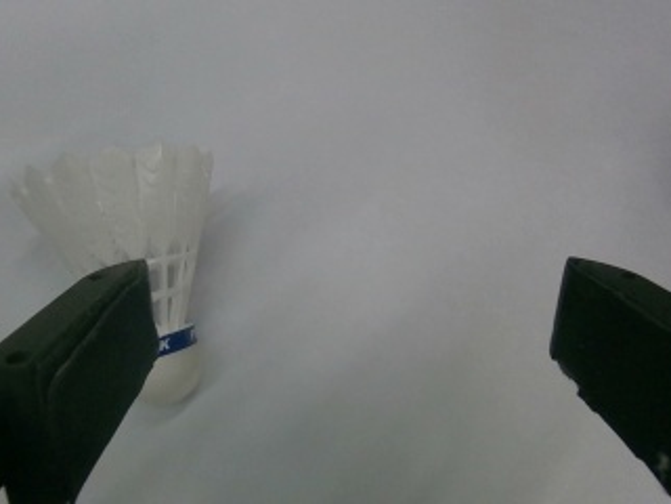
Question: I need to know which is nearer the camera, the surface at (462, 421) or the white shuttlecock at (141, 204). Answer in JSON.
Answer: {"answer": "white shuttlecock at (141, 204)"}

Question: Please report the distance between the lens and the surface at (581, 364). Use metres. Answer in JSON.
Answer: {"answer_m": 0.078}

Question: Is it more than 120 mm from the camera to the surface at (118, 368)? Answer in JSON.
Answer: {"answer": false}

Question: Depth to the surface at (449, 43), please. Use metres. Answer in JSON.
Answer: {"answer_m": 0.266}

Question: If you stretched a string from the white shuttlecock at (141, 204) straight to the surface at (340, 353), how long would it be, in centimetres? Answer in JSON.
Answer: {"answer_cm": 9.7}

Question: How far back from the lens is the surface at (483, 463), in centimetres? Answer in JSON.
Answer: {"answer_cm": 18.7}

